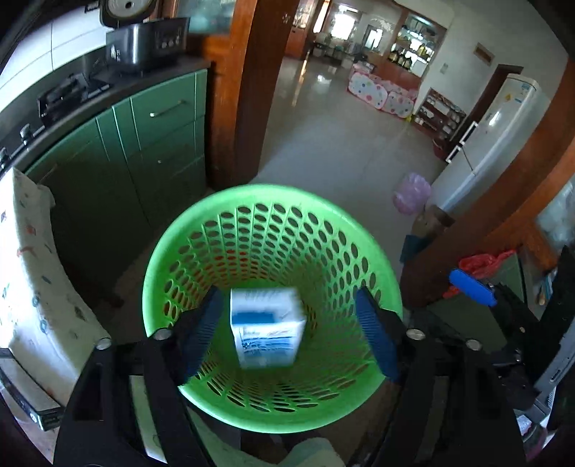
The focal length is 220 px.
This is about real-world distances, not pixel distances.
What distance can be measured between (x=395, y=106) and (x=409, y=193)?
2.327 metres

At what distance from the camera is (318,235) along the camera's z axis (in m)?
0.325

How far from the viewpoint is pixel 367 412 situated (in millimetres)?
732

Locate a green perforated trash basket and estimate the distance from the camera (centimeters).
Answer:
(273, 201), 30.0 centimeters

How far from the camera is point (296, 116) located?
6.511ft

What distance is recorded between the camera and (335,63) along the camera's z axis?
4144 mm

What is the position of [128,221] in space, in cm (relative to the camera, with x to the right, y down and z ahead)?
(-65.6, -4.2, 72.8)

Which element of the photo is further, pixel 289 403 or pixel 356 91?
pixel 356 91

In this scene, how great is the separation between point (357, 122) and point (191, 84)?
2147 mm

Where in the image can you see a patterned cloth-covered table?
[32,273]

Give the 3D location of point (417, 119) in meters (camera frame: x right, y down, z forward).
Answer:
(2.165, -1.915, 2.959)

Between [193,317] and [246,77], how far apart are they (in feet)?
2.901

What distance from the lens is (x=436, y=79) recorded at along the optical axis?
2.369 meters

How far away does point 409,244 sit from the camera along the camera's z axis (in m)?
1.309

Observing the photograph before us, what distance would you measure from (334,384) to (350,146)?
2.011 m

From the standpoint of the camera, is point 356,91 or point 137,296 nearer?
point 137,296

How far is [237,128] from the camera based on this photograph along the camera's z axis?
2.871 ft

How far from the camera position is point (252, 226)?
31.9 centimetres

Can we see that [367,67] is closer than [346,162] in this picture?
No
